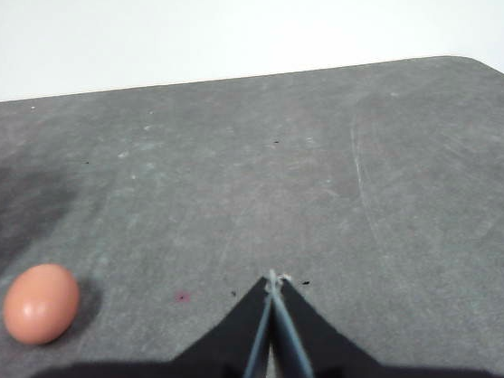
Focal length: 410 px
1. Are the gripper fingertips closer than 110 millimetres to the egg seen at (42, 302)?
nope
